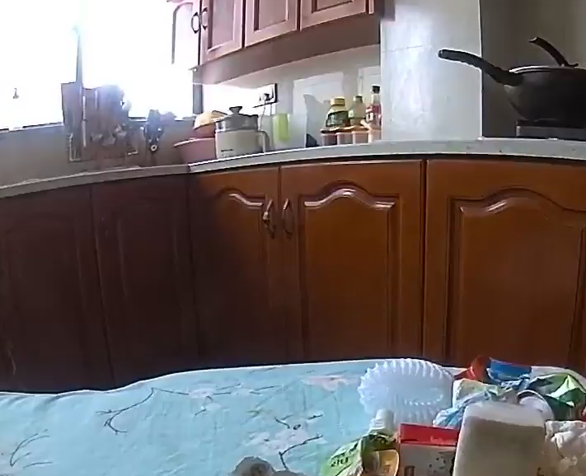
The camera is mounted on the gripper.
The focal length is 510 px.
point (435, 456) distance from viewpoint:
28.6 cm.
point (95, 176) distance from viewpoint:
148.4 cm.
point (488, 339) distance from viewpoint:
100.8 cm.
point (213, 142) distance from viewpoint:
195.2 cm.
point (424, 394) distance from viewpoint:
38.3 cm.
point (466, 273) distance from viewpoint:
103.9 cm.
